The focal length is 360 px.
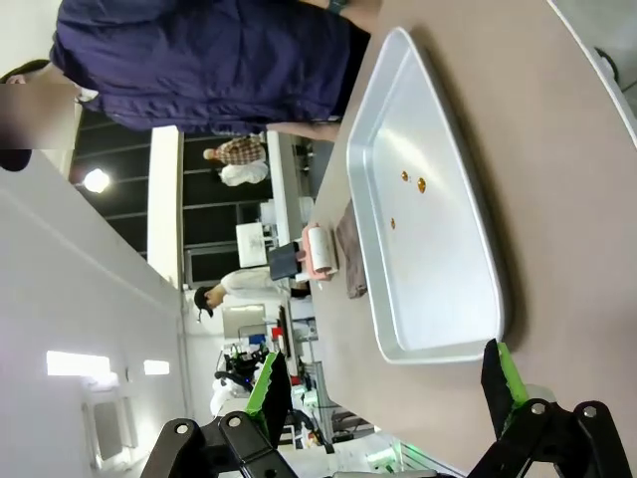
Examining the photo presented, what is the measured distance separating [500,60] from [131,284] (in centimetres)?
416.1

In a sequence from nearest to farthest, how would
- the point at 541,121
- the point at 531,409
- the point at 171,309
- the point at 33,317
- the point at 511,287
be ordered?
the point at 531,409 < the point at 541,121 < the point at 511,287 < the point at 33,317 < the point at 171,309

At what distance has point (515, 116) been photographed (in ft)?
0.744

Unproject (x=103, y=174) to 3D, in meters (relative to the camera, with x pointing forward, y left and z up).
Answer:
(4.356, 2.888, 1.032)

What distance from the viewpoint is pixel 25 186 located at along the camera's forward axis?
1.837 m

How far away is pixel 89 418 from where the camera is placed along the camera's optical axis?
7.425 feet

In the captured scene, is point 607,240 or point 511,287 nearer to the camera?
point 607,240

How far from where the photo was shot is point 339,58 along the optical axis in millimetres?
631

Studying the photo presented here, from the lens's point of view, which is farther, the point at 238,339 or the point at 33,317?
the point at 238,339

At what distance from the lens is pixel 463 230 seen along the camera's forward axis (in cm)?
32.2

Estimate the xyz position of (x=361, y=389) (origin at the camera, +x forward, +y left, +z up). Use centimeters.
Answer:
(73.2, -10.4, -29.8)

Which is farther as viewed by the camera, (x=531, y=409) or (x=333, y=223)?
(x=333, y=223)

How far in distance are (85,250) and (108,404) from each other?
1.375m

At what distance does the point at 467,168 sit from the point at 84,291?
10.288 feet

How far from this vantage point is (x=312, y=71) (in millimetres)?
648

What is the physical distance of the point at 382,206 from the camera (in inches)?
20.71

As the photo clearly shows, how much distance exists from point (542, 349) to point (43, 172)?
112.78 inches

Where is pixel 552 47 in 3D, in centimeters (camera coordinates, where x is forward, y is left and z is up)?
(17.1, -15.5, 13.1)

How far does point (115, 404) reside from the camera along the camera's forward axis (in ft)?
9.185

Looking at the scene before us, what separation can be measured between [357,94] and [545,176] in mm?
438

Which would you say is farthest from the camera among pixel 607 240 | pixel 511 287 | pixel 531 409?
pixel 511 287

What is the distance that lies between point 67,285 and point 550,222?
2988 mm

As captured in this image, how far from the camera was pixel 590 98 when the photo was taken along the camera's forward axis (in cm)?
15.2
